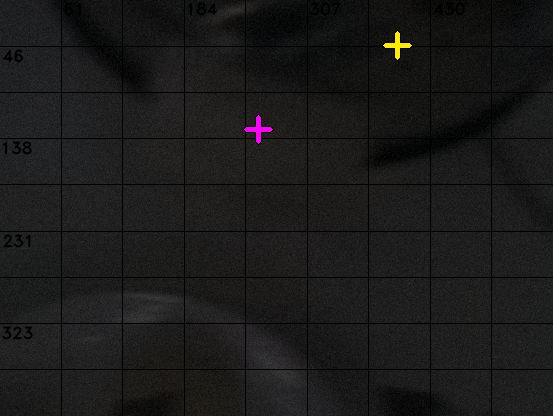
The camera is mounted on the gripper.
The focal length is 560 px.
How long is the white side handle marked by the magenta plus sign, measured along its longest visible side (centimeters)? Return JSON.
{"estimate_cm": 7.9}
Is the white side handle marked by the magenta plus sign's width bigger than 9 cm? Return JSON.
{"estimate": false}
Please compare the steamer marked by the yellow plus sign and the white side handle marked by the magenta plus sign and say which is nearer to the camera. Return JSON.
{"estimate": "white side handle"}
